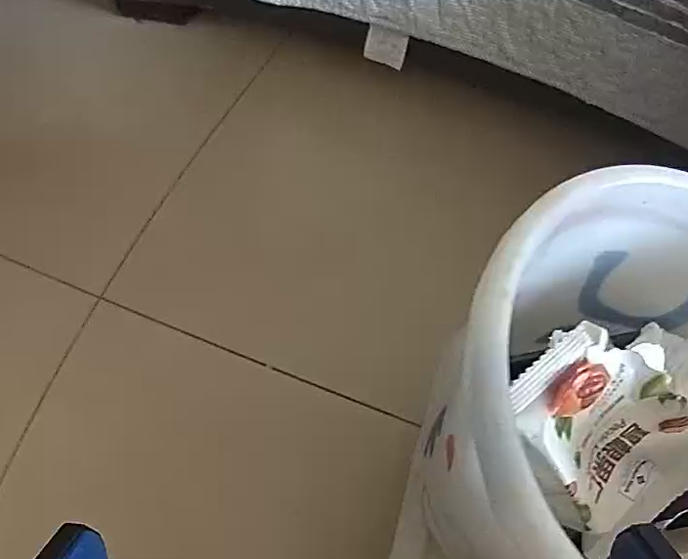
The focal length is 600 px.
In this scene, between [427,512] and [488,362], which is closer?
[488,362]

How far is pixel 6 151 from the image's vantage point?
622 mm

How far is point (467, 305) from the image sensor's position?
0.539 meters

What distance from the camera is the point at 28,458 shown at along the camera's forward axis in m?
0.449

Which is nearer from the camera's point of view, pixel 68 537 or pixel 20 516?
pixel 68 537

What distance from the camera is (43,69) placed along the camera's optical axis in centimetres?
69.7

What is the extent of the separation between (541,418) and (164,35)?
720 mm

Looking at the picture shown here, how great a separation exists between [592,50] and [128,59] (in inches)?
21.48

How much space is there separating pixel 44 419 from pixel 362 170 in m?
0.390

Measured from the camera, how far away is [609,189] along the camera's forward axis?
21.0 cm

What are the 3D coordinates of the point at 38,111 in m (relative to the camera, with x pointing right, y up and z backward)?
(-0.374, 0.216, -0.655)

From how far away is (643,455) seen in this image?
0.216 m

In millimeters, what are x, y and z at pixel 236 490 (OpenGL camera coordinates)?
(-87, -165, -448)

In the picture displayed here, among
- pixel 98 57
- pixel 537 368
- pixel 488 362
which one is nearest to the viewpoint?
pixel 488 362

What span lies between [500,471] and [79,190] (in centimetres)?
56.6

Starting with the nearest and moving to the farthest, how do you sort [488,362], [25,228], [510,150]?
[488,362] → [25,228] → [510,150]

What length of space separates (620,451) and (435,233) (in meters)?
0.376

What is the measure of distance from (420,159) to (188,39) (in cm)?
35.1

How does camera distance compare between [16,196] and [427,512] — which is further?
[16,196]

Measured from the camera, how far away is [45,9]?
772mm

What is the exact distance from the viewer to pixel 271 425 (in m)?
0.476

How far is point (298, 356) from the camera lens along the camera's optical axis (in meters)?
0.508

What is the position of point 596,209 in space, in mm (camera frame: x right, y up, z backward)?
(97, 29, -217)
